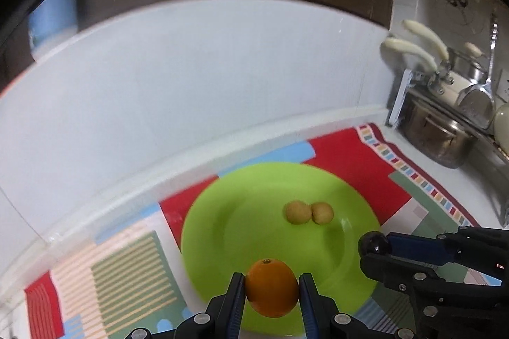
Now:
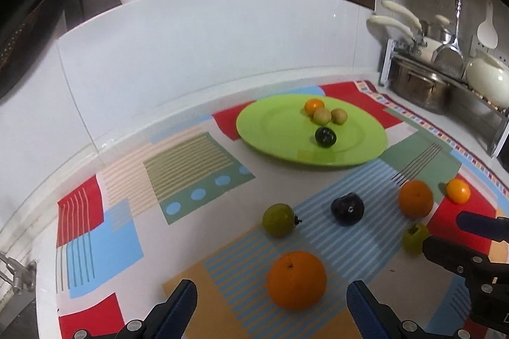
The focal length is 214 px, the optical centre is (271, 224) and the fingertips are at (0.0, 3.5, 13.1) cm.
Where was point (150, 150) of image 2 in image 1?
[95, 253]
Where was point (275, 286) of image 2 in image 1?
out of view
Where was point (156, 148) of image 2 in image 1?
[101, 251]
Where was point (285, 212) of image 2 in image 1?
out of view
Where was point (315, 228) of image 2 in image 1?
out of view
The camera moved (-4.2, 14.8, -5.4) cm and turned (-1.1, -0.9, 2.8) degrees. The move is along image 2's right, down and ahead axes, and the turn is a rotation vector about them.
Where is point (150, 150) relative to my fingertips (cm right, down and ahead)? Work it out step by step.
In image 1: (95, 253)
Lens distortion: too large to triangulate
Depth by eye ≈ 26.0 cm
Right of the camera ≈ -17.5 cm
Down from the camera ≈ -10.7 cm
From the fingertips = (right, down, depth) − fingertips = (-17.5, -10.7, 26.0) − (0.0, 3.5, 13.1) = (-17.5, -14.2, 12.9) cm
Between the fingers? no
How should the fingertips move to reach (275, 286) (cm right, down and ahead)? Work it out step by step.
In image 1: out of view, so can't triangulate
Depth by eye ≈ 13.1 cm
Right of the camera = (x − centre x) × depth / focal length = (275 − 271) × 13.1 / 214 = 0.2 cm
Down from the camera = (y − centre y) × depth / focal length = (286 − 224) × 13.1 / 214 = 3.8 cm
From the fingertips = (right, down, depth) − fingertips = (0.2, 3.8, 13.1) − (0.0, 3.5, 13.1) = (0.2, 0.3, 0.0) cm
Between the fingers? yes
